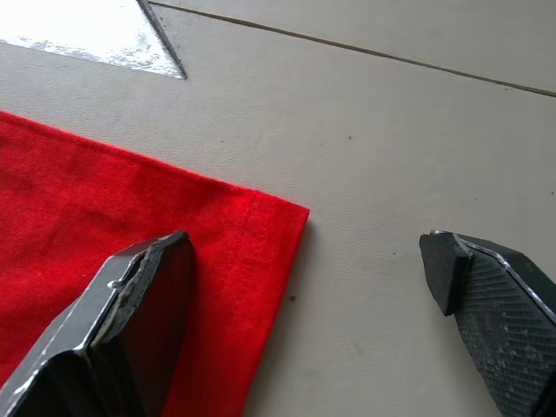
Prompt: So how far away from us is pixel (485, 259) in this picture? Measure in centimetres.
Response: 7.4 centimetres

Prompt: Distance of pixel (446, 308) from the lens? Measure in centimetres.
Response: 8.8 centimetres

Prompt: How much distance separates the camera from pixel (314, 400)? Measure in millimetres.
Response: 93 millimetres

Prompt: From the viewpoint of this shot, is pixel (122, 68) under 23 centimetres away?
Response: yes

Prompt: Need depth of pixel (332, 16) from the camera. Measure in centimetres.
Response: 13.4 centimetres

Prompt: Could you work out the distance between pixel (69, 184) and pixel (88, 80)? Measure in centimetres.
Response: 4.3 centimetres

